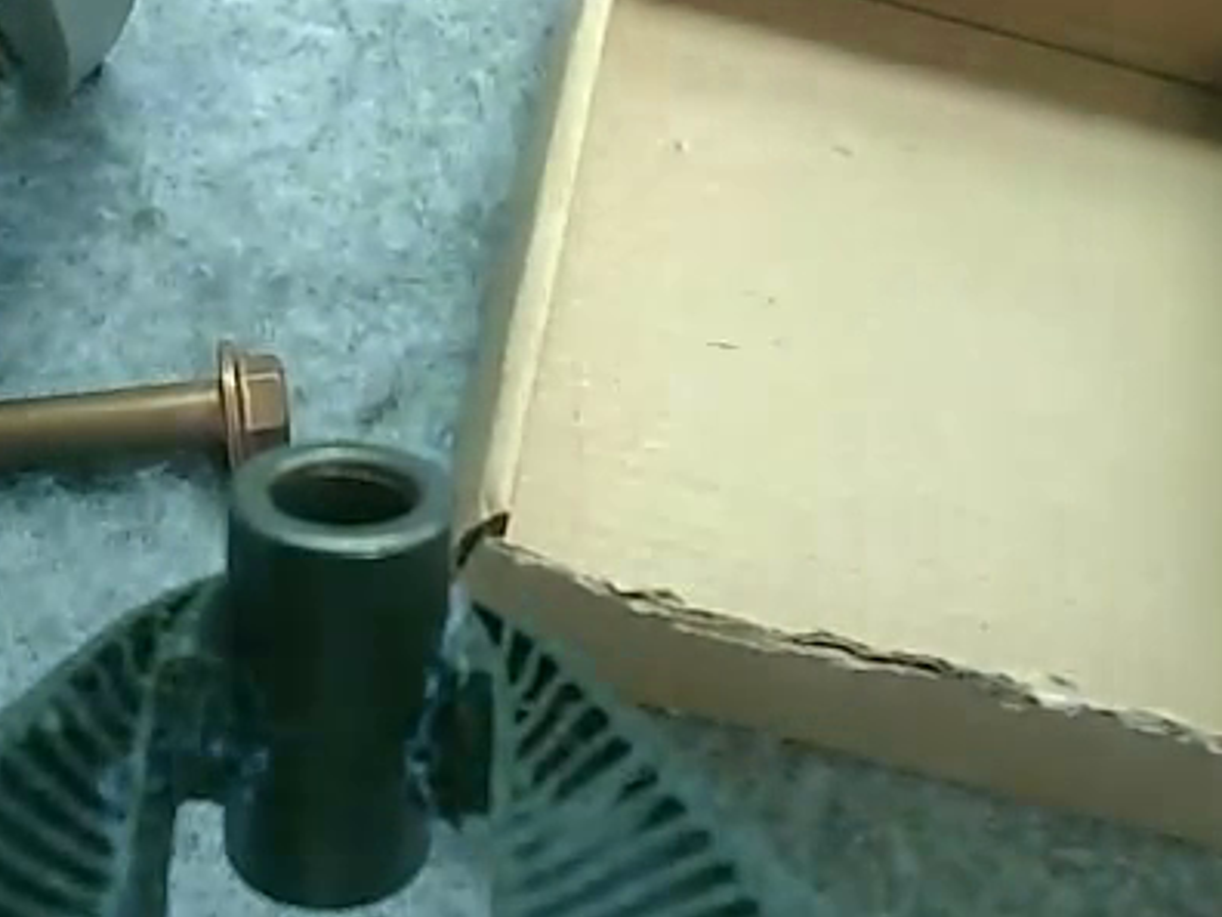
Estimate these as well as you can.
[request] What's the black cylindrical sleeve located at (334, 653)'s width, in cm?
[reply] 1.6cm wide.
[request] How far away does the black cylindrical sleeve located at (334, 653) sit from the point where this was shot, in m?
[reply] It's 0.109m away.
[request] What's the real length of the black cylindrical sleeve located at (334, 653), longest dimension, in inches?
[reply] It's 1.5in long.
